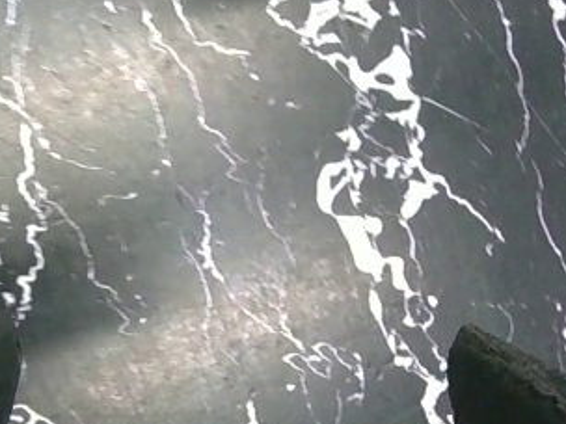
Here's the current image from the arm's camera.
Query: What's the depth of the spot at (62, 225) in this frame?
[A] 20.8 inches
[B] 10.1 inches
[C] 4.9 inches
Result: [B]
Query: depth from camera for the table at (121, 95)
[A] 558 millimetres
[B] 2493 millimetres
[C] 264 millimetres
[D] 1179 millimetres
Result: [C]
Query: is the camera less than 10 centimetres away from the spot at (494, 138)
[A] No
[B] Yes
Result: [A]
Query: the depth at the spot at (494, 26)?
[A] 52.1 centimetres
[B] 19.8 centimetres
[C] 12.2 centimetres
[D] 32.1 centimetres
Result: [D]
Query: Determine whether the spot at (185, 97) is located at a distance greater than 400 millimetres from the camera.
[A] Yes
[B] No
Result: [B]
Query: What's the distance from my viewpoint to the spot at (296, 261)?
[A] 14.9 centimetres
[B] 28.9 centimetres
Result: [B]
